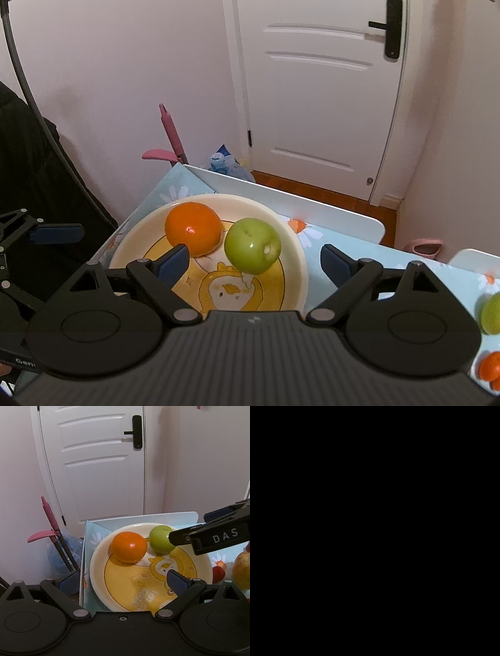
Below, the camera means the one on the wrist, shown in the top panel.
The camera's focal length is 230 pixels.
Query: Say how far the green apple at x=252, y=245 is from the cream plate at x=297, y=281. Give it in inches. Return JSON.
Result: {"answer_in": 2.0}
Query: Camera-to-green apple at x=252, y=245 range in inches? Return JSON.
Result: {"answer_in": 7.9}
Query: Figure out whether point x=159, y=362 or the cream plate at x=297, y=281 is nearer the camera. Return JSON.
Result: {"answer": "point x=159, y=362"}
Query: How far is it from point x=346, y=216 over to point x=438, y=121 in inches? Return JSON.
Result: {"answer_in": 35.0}
